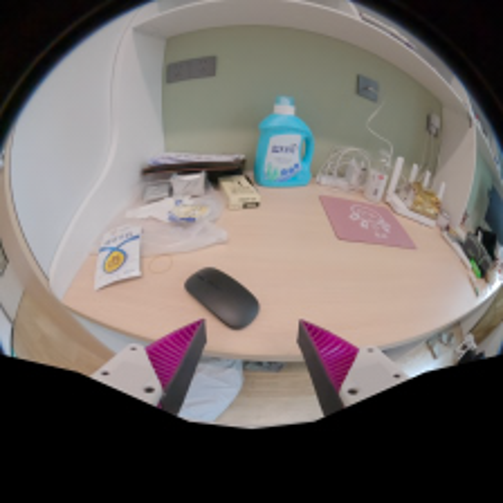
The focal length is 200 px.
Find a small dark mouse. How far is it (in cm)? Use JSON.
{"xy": [221, 295], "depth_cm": 24.5}
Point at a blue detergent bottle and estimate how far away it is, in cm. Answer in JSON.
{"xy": [279, 162], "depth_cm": 50.2}
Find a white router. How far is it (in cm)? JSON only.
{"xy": [398, 207], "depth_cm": 49.4}
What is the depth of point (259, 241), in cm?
36.4
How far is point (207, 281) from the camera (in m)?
0.260
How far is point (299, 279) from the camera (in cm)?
29.8
